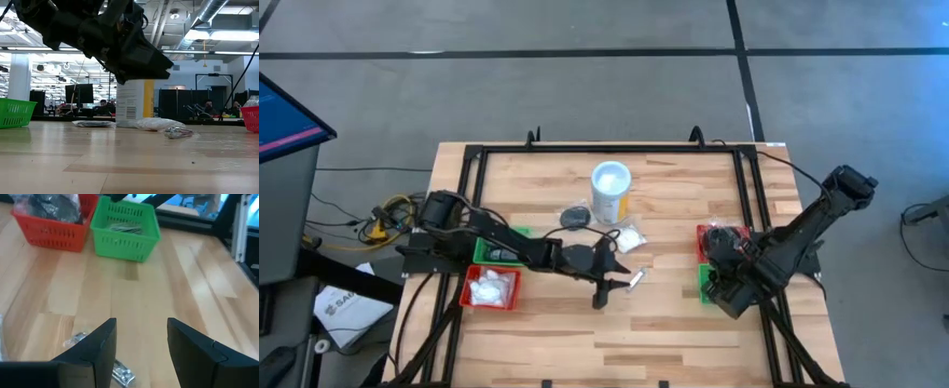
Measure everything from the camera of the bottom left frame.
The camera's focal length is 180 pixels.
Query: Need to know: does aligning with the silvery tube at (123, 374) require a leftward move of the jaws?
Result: yes
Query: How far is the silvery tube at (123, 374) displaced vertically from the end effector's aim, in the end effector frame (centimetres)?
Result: 8.3 cm down in the tool frame.
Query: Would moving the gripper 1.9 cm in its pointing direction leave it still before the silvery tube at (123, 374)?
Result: yes
